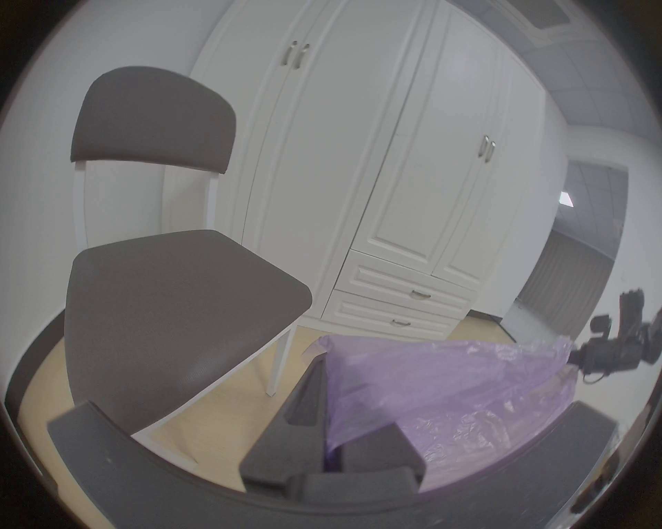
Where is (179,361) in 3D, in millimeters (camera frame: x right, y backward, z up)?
(-151, -131, -95)

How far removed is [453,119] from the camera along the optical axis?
0.463 meters

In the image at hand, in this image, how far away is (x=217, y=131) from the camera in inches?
12.83

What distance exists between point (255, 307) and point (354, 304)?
0.586 meters

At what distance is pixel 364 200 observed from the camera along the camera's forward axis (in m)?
0.593

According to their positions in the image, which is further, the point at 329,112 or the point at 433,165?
the point at 433,165

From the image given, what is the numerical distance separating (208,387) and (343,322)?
0.724m

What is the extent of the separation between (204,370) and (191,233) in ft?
1.200

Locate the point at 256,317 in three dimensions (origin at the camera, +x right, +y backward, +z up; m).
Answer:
(-0.104, -0.233, -0.072)

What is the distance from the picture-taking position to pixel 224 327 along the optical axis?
196 millimetres

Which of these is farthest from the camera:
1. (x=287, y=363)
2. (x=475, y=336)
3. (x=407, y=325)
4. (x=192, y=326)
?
(x=475, y=336)

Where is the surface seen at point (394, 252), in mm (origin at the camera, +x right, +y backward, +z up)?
(252, -680, 52)

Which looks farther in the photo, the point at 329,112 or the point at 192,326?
the point at 329,112

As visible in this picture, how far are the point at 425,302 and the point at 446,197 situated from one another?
0.491 m

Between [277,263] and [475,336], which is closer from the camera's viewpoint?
[277,263]

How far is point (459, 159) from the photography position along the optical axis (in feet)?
1.735

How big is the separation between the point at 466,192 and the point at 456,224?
0.460 feet

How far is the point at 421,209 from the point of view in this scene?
24.17 inches

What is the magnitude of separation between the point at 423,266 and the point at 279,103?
818 millimetres

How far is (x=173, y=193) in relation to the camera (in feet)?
1.735

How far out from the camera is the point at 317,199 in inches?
23.04

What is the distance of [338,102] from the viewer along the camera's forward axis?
44.9 cm

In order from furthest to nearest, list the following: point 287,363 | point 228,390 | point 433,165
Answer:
1. point 287,363
2. point 433,165
3. point 228,390
